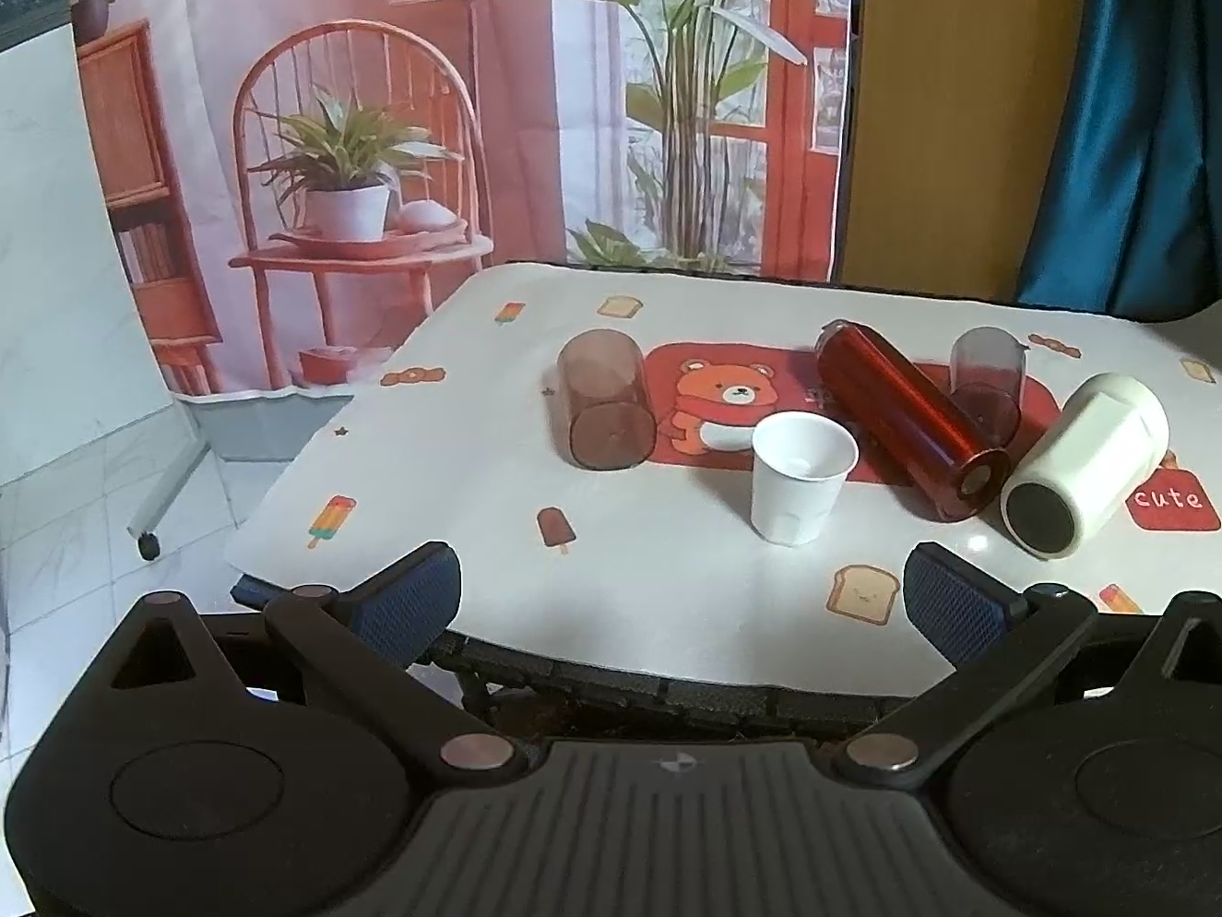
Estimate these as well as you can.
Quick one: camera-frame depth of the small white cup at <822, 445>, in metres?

The small white cup at <822, 445> has a depth from the camera of 0.438 metres.

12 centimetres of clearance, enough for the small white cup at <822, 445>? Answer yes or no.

yes

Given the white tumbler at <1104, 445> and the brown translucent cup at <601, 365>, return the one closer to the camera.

Comparing the white tumbler at <1104, 445> and the brown translucent cup at <601, 365>, the smaller distance from the camera belongs to the white tumbler.

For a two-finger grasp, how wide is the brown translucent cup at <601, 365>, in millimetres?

Width-wise, the brown translucent cup at <601, 365> comes in at 63 millimetres.

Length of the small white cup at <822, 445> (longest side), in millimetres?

Measured along its longest side, the small white cup at <822, 445> is about 84 millimetres.

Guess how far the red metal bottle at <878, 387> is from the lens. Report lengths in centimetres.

From the lens, the red metal bottle at <878, 387> is about 50.7 centimetres away.

